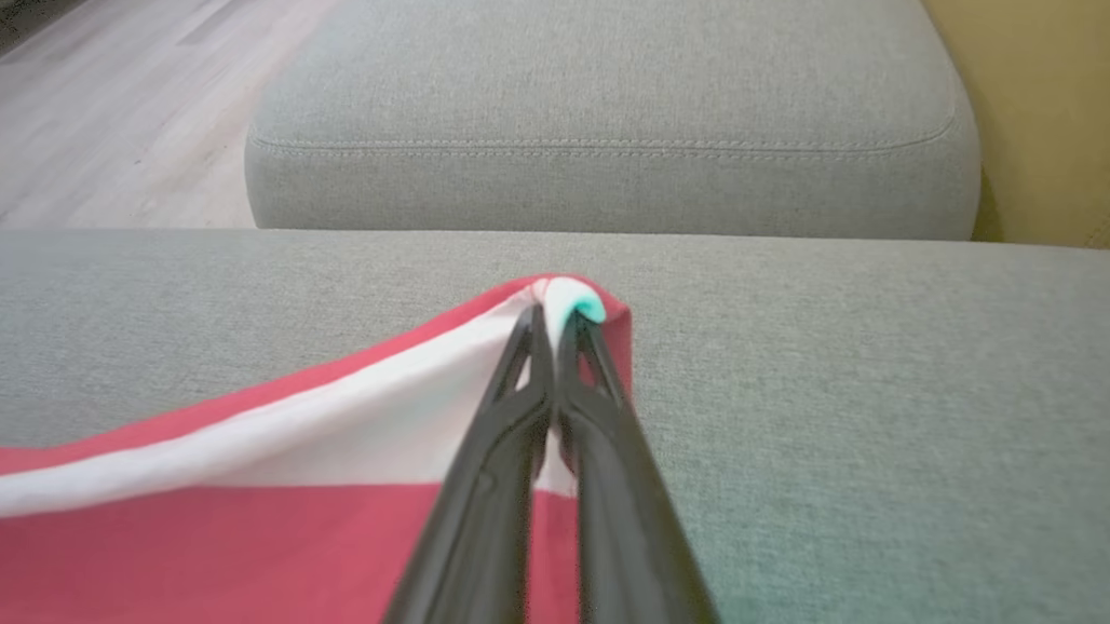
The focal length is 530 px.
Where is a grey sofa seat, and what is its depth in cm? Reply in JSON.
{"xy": [637, 34], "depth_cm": 37.7}
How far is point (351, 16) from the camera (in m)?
0.475
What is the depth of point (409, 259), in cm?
24.6
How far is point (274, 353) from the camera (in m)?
0.206
